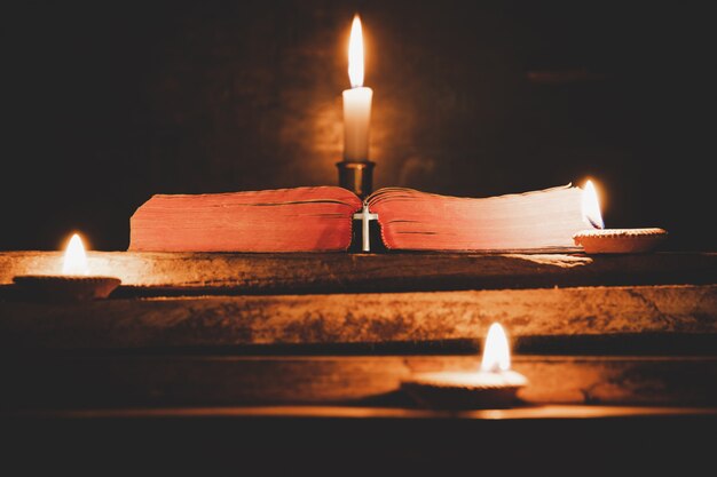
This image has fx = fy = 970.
Can you tell how far the glowing flame @ [355, 54] is from the camera?
(A) 99 cm
(B) 62 cm
(C) 24 cm
(D) 39 cm
Answer: B
I'm trying to figure out if point [94, 211] or the open bible is closer to the camera. Which?
(A) the open bible
(B) point [94, 211]
Answer: A
Which one is more distant from the lens: the cross or the tealight holder @ [466, 389]?
(A) the cross
(B) the tealight holder
Answer: A
Find the depth of the tall white candle @ [356, 101].
(A) 61 cm
(B) 42 cm
Answer: A
For point [630, 146] and point [262, 205], which is farther from the camera?
(A) point [262, 205]
(B) point [630, 146]
Answer: B
How far from the camera would you say point [496, 183] is?
(A) 80 cm
(B) 272 cm
(C) 43 cm
(D) 147 cm
Answer: A
